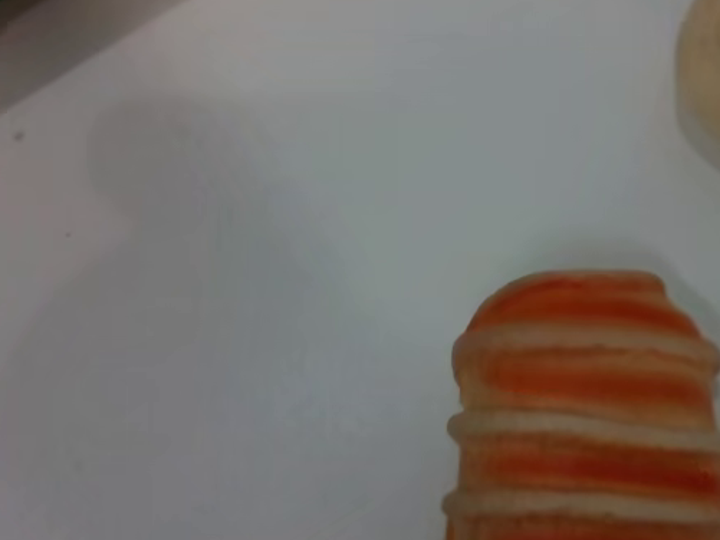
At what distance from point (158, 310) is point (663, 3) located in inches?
6.65

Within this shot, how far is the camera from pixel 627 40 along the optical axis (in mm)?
250

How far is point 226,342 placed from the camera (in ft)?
0.777

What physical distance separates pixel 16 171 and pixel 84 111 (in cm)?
2.7

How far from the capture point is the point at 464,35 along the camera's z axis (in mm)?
258

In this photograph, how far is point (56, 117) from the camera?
0.268 metres

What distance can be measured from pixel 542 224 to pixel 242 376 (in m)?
0.091

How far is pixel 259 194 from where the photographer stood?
251mm

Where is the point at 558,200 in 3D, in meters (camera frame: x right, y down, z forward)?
(0.054, -0.019, 0.237)

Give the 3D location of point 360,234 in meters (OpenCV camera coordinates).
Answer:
(0.000, -0.010, 0.242)

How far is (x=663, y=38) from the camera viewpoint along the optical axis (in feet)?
0.816

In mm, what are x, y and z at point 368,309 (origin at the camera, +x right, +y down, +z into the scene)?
(2, 11, 234)

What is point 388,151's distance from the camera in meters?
0.249

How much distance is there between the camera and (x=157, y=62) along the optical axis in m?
0.270

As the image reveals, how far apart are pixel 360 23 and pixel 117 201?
3.53 inches

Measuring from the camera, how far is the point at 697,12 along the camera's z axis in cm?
22.1

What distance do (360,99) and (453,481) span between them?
0.113m

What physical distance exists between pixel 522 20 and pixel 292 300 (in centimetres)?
10.7
